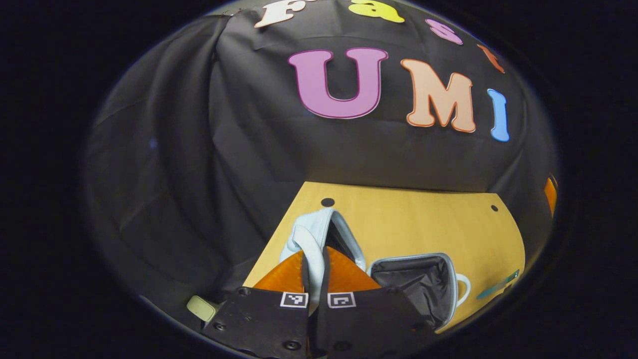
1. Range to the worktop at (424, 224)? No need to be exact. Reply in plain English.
Maybe 17 inches.
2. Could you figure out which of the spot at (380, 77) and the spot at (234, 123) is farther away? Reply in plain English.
The farther one is the spot at (234, 123).
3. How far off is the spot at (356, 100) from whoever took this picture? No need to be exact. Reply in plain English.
17 inches.
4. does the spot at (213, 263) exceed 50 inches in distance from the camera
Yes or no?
no
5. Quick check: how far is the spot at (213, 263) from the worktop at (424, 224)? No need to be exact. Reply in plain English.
That's roughly 38 inches.
